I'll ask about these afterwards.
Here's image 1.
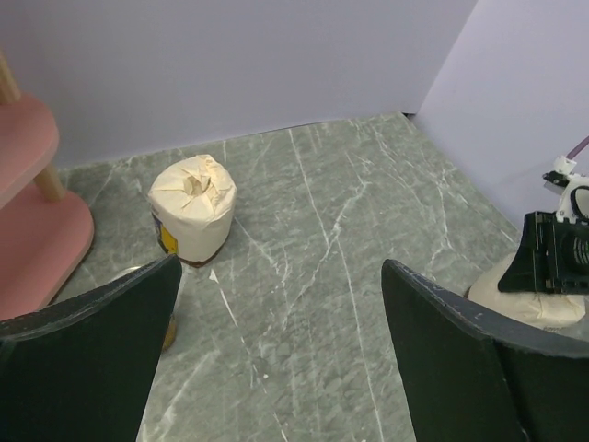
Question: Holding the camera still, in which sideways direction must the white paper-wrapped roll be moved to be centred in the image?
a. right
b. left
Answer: a. right

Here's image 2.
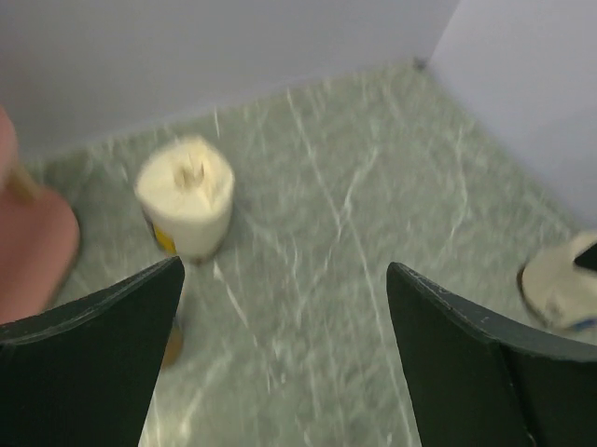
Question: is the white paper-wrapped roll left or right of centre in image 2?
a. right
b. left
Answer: b. left

